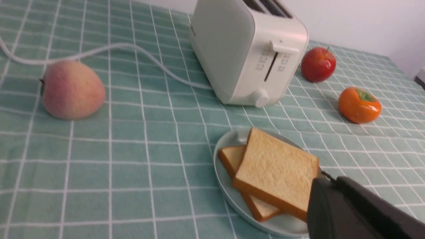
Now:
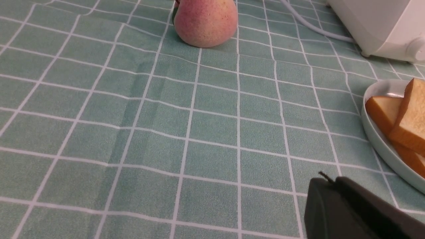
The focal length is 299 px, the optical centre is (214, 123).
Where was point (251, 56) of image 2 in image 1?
[123, 120]
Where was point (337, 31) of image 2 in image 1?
[201, 78]
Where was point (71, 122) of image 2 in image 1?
out of view
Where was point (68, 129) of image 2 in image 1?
out of view
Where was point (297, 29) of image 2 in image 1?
[166, 82]
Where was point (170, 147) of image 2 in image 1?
[44, 237]
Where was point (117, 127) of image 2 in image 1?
out of view
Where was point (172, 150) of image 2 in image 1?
out of view
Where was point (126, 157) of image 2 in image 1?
out of view
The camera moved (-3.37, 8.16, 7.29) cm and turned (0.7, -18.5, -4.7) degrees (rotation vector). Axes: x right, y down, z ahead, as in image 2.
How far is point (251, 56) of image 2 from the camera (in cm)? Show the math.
In image 1: (123, 120)
Lens distortion: small
With the camera's turn undone = (123, 120) rotated by (-0.7, 18.5, 4.7) degrees = (222, 120)
Shift in y = 120 - 56 = 64 px
Pixels from centre = 120 - 123 = -3 px
Depth = (focal length * move down - pixels from centre * move ahead) / shift = (299 * 8.16 - (-3) * 7.29) / 64 = (2439.84 - (-21.87)) / 64 = 2461.71 / 64 = 38.5 cm
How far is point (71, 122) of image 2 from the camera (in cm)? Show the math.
In image 1: out of view, so can't triangulate
Depth: about 23.6 cm
